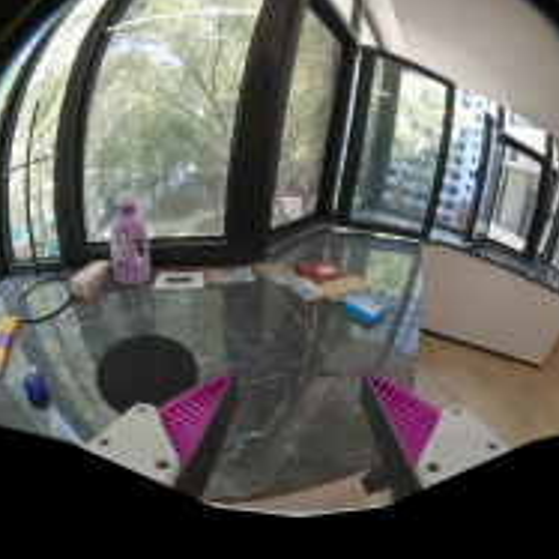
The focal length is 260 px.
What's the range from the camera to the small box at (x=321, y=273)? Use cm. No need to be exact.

Relative to the camera, the small box at (x=321, y=273) sits at a depth of 85 centimetres.

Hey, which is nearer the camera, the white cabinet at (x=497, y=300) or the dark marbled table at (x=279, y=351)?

In the comparison between the white cabinet at (x=497, y=300) and the dark marbled table at (x=279, y=351), the closer to the camera is the dark marbled table.

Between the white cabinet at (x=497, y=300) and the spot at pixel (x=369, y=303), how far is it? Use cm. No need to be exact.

Straight-line distance, the spot at pixel (x=369, y=303) to the white cabinet at (x=497, y=300): 186 centimetres.

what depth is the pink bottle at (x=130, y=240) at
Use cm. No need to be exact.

The distance from the camera to the pink bottle at (x=130, y=240) is 64 centimetres.

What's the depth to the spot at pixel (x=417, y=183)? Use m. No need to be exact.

In this image, the depth of the spot at pixel (x=417, y=183) is roughly 1.38 metres.

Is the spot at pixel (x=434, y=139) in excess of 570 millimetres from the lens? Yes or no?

Yes.

